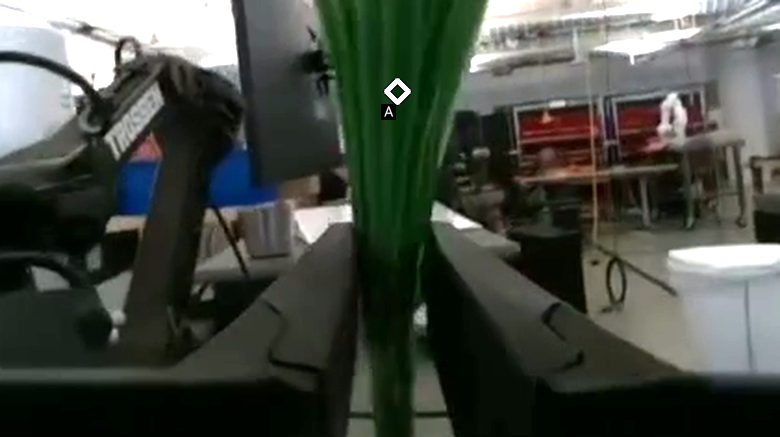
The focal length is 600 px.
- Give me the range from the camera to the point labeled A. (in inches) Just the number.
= 3.3
